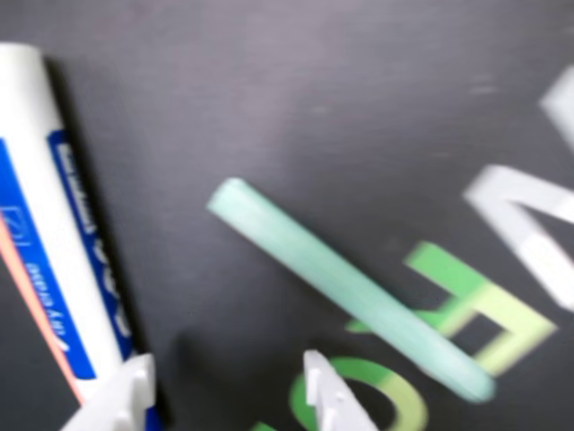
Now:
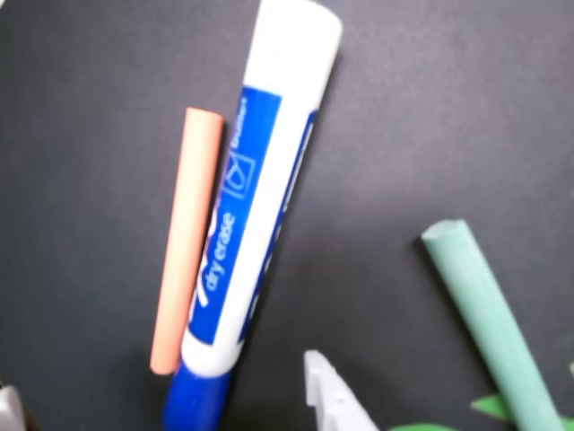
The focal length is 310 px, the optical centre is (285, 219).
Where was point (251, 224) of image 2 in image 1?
[60, 258]
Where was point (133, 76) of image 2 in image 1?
out of view
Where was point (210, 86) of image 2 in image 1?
out of view
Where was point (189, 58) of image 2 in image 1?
out of view
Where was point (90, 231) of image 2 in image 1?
out of view
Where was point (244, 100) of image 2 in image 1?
out of view
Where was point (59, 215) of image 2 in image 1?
out of view
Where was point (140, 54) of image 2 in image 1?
out of view
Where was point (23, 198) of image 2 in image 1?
out of view
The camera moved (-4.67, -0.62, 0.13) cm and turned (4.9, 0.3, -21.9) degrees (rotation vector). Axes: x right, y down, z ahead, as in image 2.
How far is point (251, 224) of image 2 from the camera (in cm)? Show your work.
In image 1: (60, 258)
Lens distortion: small
Without the rotation = (60, 258) rotated by (-4.9, -0.3, 21.9) degrees = (54, 197)
Disparity in x = 54 - 251 = -197 px
Pixels from centre = 54 - 285 = -231 px
Depth = (focal length · move right - pixels from centre · move ahead) / disparity = (310 · (-4.67) - (-231) · 0.13) / (-197) = (-1447.7 - (-30.03)) / (-197) = -1417.67 / (-197) = 7.2 cm
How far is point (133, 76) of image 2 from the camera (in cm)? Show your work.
In image 1: out of view, so can't triangulate
Depth by eye ≈ 9.2 cm
